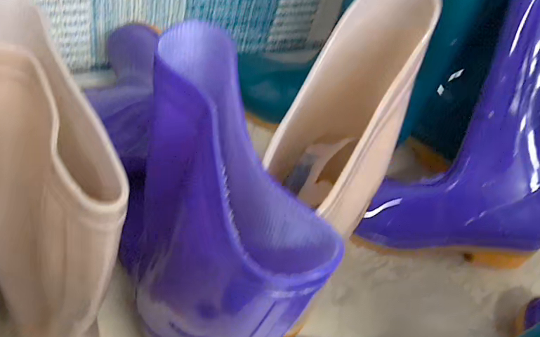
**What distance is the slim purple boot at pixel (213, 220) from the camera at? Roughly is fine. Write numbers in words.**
Twenty centimetres

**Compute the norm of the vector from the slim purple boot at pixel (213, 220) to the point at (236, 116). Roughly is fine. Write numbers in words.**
Six centimetres

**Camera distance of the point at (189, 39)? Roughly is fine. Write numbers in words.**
Twenty-six centimetres

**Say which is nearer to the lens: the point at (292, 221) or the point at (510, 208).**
The point at (292, 221)

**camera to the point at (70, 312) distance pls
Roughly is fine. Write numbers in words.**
Twenty-six centimetres

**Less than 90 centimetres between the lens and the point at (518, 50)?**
Yep

